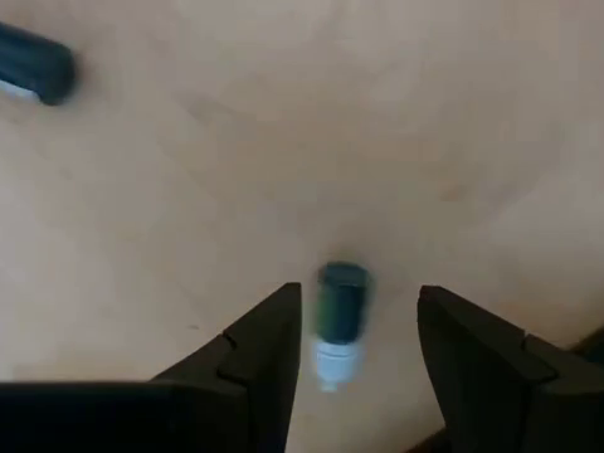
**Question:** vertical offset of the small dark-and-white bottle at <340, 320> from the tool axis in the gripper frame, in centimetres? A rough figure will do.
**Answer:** down 3

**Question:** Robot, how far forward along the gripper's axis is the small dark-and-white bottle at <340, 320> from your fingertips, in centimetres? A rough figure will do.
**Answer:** 3

